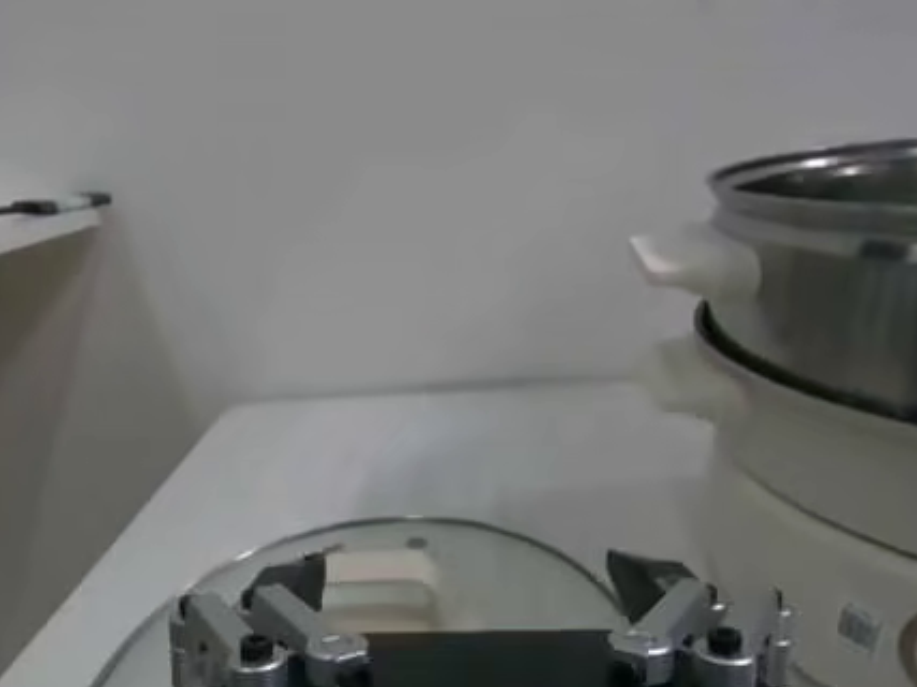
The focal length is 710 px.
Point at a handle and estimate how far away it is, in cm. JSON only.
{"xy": [694, 260], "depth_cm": 30.4}
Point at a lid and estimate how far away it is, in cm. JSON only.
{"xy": [394, 563], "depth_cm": 33.5}
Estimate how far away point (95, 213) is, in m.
0.67
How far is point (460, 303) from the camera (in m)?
0.69
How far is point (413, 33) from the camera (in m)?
0.60
